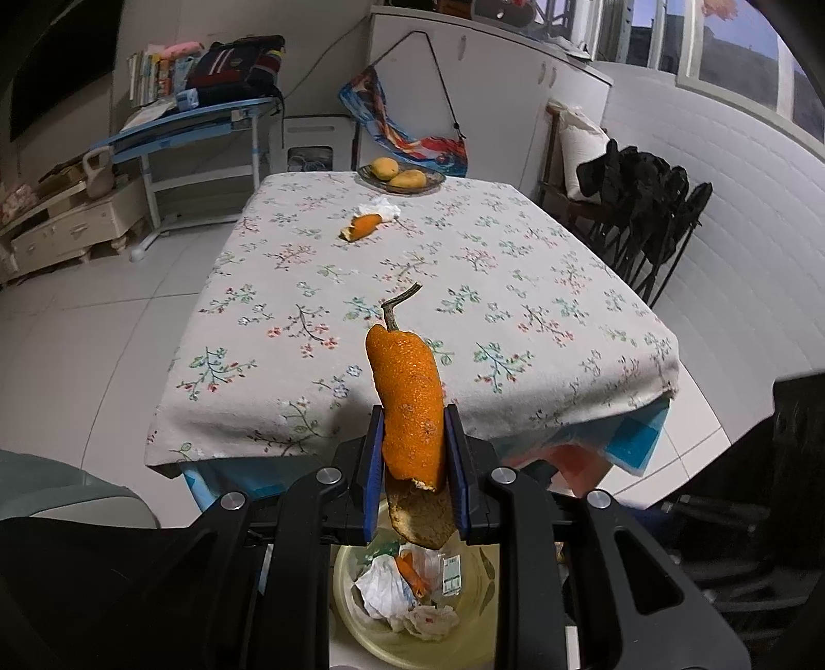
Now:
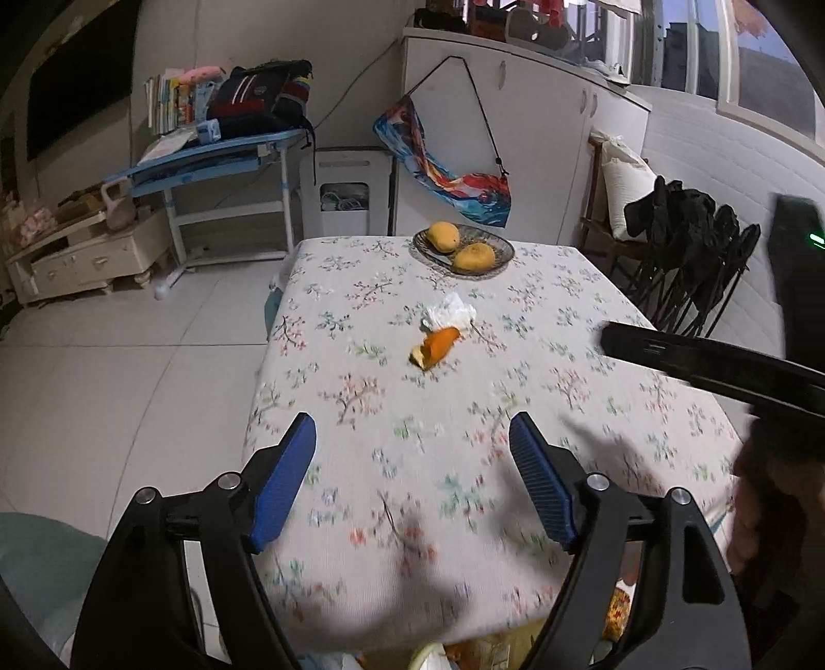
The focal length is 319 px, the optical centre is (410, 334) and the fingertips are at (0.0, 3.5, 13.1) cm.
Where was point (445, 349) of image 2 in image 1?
[369, 230]
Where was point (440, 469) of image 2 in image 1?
[350, 293]
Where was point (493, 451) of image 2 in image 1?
[397, 286]
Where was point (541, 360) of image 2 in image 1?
[453, 242]
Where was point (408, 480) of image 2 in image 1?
[323, 298]
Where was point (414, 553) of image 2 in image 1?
[318, 341]
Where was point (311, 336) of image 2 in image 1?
[264, 226]
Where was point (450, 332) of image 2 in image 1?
[374, 217]
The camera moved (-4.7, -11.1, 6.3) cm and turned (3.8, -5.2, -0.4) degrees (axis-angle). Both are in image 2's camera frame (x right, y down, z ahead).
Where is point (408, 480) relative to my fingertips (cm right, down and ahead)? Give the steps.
Same point in image 1: (323, 298)
Lens distortion: too large to triangulate
Estimated depth ≈ 19.8 cm
Right of the camera ≈ -0.1 cm
Down from the camera ≈ 9.8 cm
From the fingertips = (right, down, depth) - fingertips = (-0.1, 9.8, 19.8) - (0.0, 3.5, 13.1) = (-0.1, 6.3, 6.7) cm
Between the fingers? no
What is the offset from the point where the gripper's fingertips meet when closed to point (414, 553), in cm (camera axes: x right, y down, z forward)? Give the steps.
Same point in image 1: (318, 341)
Lens distortion: too large to triangulate
Estimated depth ≈ 15.8 cm
Right of the camera ≈ 0.3 cm
Down from the camera ≈ 13.1 cm
From the fingertips = (right, down, depth) - fingertips = (0.3, 13.1, 15.8) - (0.0, 3.5, 13.1) = (0.3, 9.6, 2.7) cm
Between the fingers? no
